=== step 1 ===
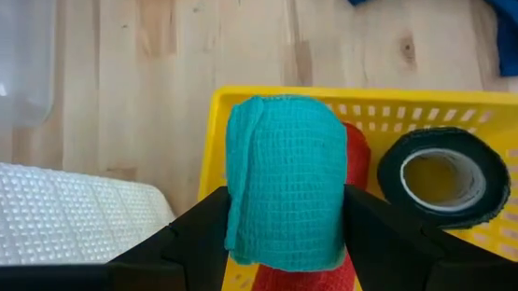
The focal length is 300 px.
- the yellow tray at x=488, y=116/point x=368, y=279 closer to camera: point x=368, y=279
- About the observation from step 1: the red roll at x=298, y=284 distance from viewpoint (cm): 12
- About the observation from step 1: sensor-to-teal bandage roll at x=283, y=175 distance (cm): 10
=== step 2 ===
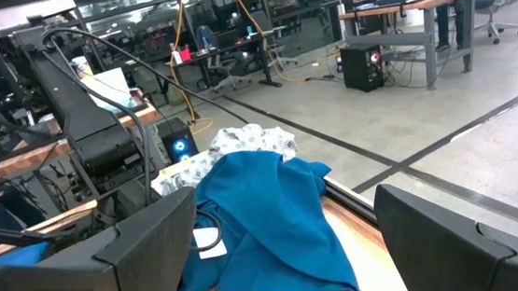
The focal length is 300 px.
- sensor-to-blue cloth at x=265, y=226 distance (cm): 45
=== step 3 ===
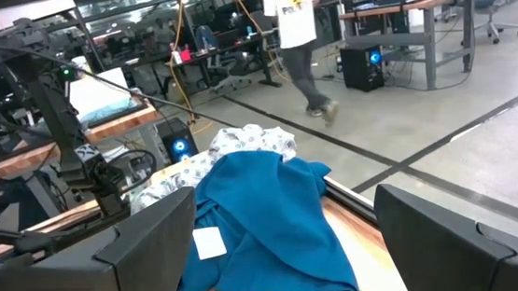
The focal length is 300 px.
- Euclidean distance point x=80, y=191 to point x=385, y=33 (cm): 352
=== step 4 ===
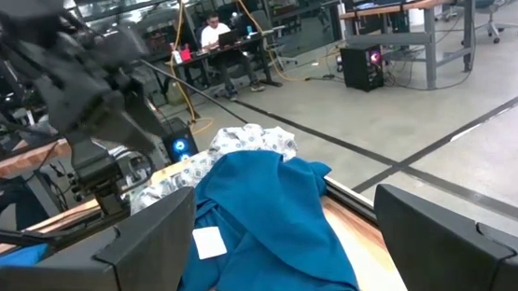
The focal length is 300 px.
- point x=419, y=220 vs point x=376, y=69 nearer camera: point x=419, y=220
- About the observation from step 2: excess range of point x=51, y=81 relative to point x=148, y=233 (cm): 33
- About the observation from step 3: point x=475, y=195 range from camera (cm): 164
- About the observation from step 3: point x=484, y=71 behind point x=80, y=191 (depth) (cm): 245
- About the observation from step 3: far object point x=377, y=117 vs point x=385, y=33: point x=385, y=33
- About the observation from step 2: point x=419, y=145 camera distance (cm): 224
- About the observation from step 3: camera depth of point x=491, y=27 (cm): 360
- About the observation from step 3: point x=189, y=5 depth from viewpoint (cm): 456
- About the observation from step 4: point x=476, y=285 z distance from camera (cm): 6
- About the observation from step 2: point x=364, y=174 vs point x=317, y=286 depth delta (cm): 170
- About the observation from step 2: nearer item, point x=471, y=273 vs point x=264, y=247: point x=471, y=273
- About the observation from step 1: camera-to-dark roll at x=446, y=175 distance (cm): 15
